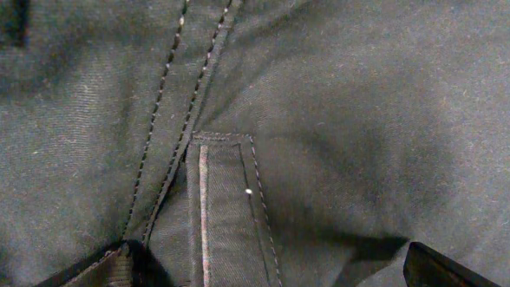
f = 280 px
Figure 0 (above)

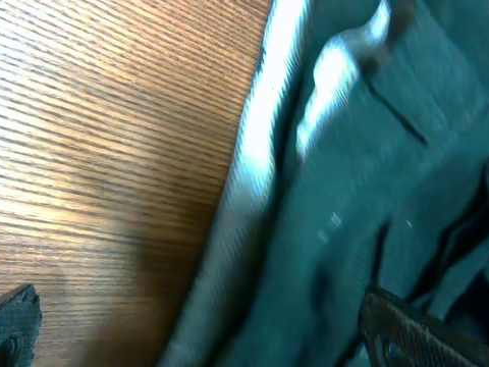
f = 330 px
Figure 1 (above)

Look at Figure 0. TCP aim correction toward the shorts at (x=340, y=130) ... Right 24 mm, then up 38 mm
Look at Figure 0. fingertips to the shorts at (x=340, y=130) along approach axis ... 19 mm
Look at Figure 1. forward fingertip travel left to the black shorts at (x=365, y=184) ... 83 mm
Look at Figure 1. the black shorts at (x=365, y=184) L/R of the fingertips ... Right
